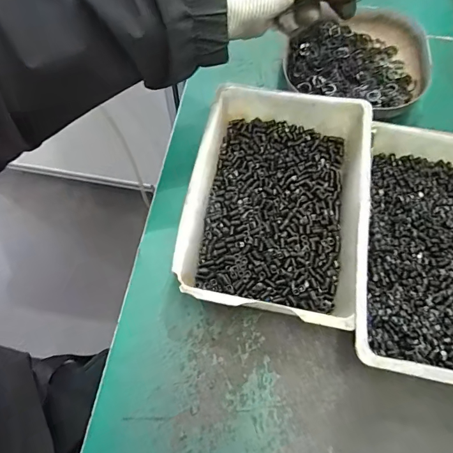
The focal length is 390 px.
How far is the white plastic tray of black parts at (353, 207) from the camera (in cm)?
33.8
